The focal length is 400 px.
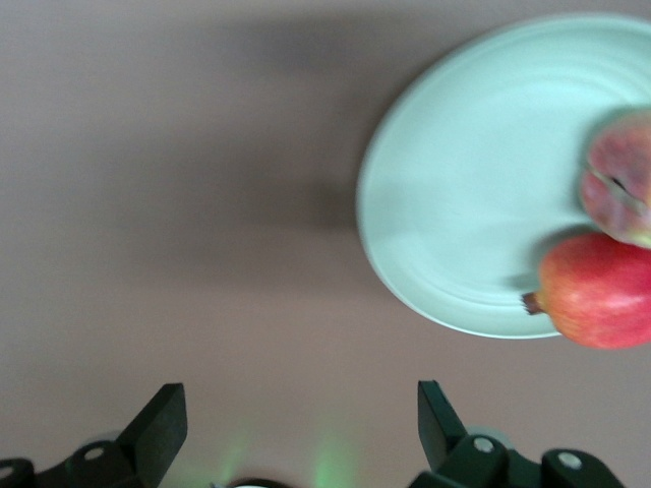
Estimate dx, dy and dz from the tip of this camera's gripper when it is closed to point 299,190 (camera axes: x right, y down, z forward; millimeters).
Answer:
(-12, -103, 145)

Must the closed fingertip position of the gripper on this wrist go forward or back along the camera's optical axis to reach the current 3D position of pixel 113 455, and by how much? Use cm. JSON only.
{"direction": "back", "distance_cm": 6.2}

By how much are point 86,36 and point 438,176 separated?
26.6cm

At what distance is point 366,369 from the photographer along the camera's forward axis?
1.324 ft

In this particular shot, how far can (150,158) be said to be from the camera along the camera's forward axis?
315 millimetres

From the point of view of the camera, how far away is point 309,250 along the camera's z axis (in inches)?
13.28

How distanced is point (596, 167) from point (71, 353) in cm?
56.3

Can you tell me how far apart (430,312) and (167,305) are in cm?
26.1

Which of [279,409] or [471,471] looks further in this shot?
[279,409]

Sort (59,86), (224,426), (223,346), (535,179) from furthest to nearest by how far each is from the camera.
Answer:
1. (224,426)
2. (223,346)
3. (59,86)
4. (535,179)

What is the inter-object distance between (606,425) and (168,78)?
50.3 cm

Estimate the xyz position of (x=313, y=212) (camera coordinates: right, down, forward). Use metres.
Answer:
(-0.011, -0.026, 0.318)

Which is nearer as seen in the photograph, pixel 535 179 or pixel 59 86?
pixel 535 179

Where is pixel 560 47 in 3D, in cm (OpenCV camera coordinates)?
(13.4, -11.4, 22.4)

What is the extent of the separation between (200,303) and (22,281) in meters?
0.204

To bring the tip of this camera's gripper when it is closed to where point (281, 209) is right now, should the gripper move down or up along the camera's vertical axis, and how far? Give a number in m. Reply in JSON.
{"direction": "up", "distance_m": 0.089}

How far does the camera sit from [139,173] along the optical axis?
32.5 centimetres

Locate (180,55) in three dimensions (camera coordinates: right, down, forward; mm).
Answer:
(-102, -131, 269)

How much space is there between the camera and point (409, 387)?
1.334 ft

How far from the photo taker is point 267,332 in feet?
1.308

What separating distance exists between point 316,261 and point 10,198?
0.956 ft

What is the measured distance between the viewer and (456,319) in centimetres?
32.5

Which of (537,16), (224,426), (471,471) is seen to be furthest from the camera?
(224,426)

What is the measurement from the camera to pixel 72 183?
34.1 cm

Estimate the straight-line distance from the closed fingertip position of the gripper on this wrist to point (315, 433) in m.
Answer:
0.356

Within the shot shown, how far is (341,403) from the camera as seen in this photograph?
17.24 inches

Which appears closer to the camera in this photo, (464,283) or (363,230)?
(363,230)
